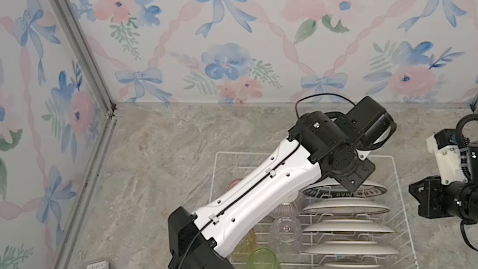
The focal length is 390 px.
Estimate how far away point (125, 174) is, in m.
1.066
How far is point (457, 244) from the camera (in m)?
0.937
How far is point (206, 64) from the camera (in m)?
1.145
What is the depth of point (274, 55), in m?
1.123
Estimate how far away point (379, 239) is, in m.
0.928
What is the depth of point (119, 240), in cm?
94.6
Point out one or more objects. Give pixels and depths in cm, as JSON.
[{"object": "sunburst pattern plate", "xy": [346, 208], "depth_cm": 94.0}, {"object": "white plate red text", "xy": [337, 225], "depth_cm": 84.5}, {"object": "clear glass cup", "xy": [287, 233], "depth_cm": 84.0}, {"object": "green plastic cup", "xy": [263, 263], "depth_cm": 79.8}]
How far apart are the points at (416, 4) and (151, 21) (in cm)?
69.8
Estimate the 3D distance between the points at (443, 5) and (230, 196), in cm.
82.6
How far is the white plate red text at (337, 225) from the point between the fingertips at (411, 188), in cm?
18.7
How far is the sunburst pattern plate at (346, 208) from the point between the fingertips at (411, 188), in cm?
22.9
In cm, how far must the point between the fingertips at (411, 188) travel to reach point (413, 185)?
1.6
